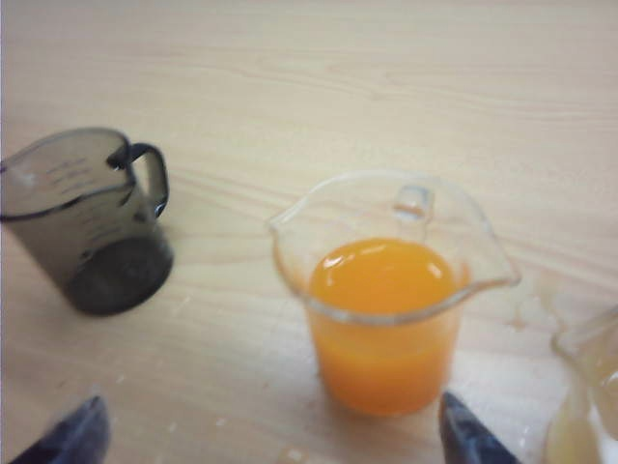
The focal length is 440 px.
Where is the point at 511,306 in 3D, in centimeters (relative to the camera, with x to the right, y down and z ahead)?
(7.7, 3.0, 17.3)

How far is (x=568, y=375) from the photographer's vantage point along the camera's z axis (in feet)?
0.494

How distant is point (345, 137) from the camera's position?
27.6 cm

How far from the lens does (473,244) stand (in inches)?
7.81

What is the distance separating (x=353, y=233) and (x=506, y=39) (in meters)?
0.245

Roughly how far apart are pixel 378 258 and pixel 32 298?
167 mm

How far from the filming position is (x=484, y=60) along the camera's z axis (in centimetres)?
32.8

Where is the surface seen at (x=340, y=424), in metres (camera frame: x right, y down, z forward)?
(0.009, 0.065, 0.148)

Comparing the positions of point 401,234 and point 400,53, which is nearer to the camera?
point 401,234

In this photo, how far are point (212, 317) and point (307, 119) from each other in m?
0.162

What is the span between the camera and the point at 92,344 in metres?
0.184

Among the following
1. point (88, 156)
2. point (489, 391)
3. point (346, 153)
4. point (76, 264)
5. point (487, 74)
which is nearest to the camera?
point (489, 391)

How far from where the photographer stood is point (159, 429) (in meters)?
0.154

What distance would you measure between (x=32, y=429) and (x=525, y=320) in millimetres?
187

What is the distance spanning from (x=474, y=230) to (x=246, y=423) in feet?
0.425

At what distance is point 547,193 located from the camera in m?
0.216

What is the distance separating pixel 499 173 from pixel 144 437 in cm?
20.2

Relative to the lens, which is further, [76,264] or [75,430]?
[76,264]

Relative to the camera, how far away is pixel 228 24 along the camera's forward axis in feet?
1.500

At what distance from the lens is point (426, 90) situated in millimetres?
305

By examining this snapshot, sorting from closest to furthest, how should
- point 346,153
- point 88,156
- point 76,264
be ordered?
1. point 76,264
2. point 88,156
3. point 346,153

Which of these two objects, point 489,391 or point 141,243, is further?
point 141,243

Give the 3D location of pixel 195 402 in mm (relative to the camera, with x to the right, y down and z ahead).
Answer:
(-43, 62, 160)
